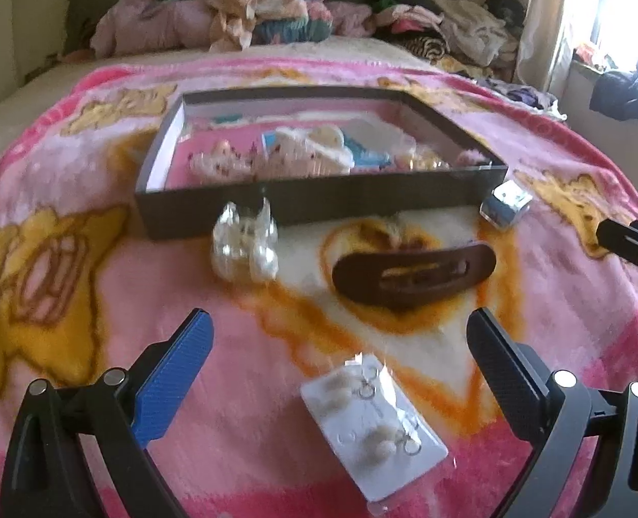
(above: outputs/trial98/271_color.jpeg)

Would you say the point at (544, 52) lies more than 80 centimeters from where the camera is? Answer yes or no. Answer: Yes.
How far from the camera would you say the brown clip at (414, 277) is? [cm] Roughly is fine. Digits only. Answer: 18
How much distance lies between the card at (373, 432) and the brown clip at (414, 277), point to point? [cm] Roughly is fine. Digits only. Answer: 9
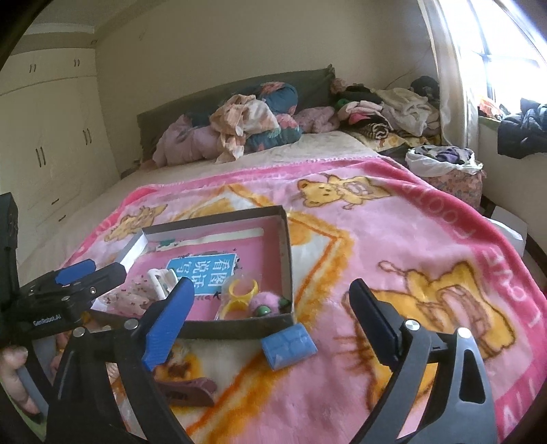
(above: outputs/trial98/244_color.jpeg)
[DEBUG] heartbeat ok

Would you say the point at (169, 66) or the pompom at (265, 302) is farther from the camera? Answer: point at (169, 66)
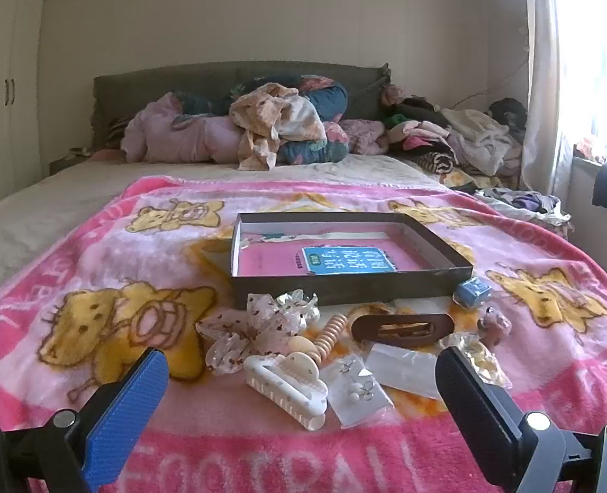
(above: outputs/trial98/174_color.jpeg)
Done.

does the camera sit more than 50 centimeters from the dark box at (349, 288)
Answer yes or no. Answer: No.
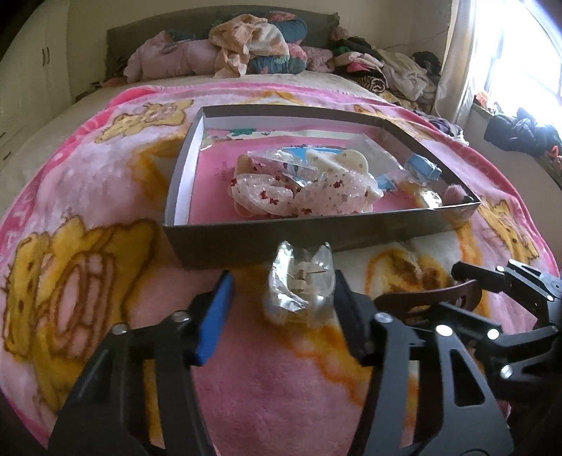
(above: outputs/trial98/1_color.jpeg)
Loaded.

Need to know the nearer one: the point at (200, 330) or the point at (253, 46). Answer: point at (200, 330)
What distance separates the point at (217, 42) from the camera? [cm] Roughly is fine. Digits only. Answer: 78
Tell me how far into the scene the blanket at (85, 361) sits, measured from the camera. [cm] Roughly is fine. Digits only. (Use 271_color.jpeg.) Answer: 13
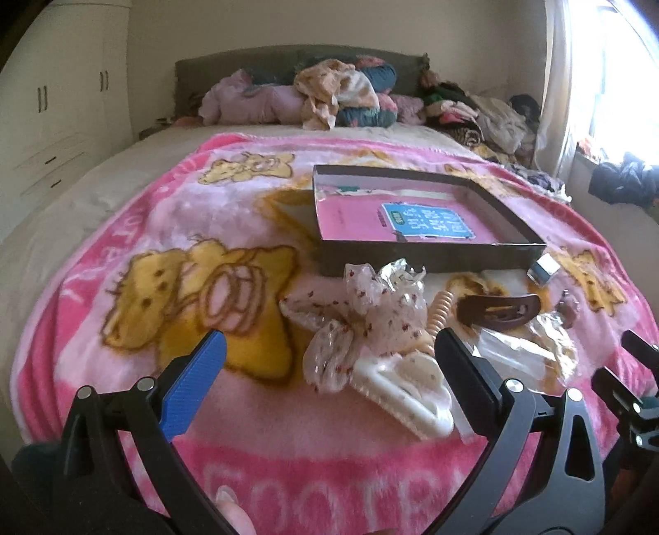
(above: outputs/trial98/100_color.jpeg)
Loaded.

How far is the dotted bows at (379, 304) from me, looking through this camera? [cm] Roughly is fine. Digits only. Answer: 17
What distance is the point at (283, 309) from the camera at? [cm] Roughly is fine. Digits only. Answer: 19
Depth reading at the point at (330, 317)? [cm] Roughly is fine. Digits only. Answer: 18
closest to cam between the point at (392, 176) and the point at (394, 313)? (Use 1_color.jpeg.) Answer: point at (394, 313)
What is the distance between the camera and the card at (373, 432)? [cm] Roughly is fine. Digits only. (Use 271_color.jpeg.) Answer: 11
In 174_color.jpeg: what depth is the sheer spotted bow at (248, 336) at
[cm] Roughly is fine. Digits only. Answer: 27
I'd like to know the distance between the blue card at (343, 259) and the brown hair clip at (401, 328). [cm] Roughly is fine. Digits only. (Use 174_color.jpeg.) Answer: 18
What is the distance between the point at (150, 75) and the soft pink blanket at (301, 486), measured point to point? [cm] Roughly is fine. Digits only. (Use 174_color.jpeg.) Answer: 249
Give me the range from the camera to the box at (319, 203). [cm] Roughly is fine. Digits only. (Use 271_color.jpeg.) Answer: 21
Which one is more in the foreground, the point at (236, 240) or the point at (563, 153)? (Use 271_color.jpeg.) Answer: point at (236, 240)
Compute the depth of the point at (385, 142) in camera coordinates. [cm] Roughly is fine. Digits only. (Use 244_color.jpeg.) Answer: 125
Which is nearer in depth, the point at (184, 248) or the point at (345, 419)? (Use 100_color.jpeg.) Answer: point at (345, 419)
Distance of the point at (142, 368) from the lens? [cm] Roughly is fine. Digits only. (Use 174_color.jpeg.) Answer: 9
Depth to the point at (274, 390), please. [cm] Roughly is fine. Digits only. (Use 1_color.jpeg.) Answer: 8
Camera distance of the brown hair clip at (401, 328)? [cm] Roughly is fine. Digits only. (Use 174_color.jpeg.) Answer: 30
